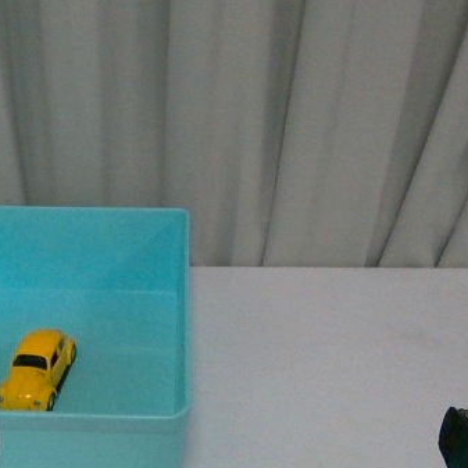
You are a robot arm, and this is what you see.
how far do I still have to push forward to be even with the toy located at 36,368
11.0 in
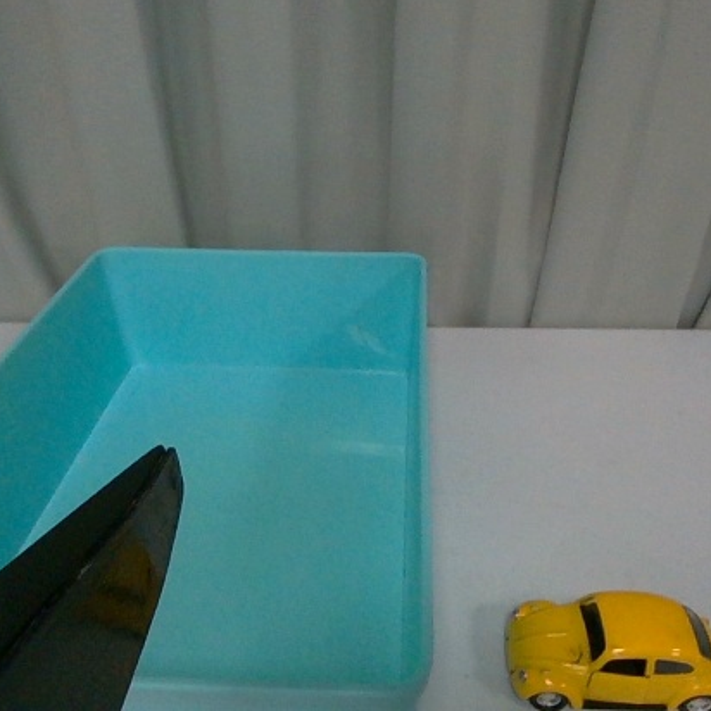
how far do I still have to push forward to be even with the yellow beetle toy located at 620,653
4.3 in
